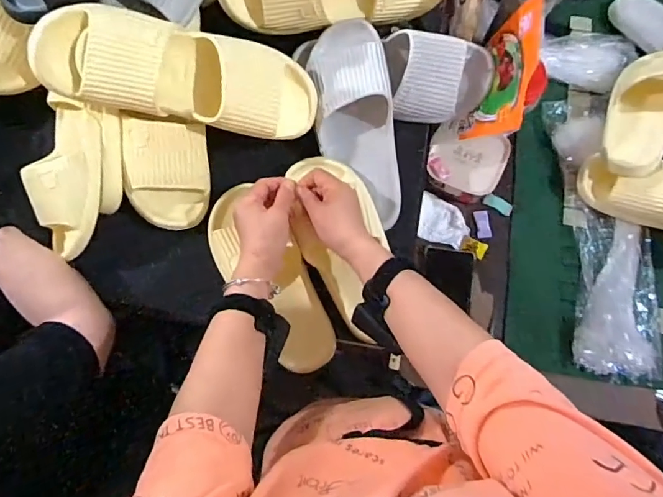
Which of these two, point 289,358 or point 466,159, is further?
point 466,159

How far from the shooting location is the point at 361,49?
1.959ft

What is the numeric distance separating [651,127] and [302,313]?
0.596m

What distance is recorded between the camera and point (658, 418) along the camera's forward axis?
0.686 metres

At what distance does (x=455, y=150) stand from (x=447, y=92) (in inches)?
4.21

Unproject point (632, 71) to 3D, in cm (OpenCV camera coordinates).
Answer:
(48.5, -28.4, 74.7)

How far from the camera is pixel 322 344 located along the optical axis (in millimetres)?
582

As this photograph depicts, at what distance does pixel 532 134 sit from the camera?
77.2 cm

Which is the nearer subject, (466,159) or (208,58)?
(208,58)

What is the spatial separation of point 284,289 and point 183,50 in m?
0.306

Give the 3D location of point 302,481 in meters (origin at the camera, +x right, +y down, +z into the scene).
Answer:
(-0.022, 0.181, 0.361)

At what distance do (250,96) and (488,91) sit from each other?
33.5 cm

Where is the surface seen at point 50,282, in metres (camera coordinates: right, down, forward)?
(-0.331, 0.040, 0.546)

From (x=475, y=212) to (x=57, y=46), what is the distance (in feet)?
1.979

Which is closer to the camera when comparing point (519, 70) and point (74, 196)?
point (74, 196)

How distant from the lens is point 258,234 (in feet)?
1.694

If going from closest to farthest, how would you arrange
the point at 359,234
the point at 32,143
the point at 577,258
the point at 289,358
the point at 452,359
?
1. the point at 452,359
2. the point at 359,234
3. the point at 289,358
4. the point at 32,143
5. the point at 577,258

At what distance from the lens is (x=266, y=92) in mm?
556

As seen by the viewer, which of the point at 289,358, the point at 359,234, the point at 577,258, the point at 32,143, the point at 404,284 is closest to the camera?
the point at 404,284

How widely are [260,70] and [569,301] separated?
0.560 meters

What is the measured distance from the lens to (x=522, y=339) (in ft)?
2.354

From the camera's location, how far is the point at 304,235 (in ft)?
1.908

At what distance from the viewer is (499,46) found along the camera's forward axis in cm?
64.5
